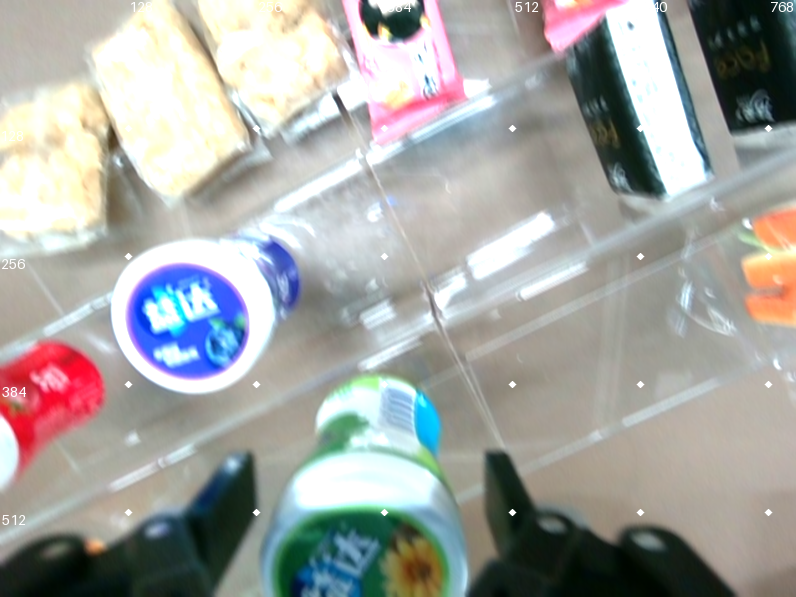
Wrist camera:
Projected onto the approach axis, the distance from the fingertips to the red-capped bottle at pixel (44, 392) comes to 6.8 cm.
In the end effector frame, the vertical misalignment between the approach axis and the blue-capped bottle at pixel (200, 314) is 4.6 cm up.
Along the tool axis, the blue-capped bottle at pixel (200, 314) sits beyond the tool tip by 2.2 cm.
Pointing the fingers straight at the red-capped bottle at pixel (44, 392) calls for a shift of 16.0 cm left and 0.1 cm up.
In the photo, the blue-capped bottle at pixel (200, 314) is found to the left of the gripper.
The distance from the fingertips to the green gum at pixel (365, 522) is 3.7 cm.
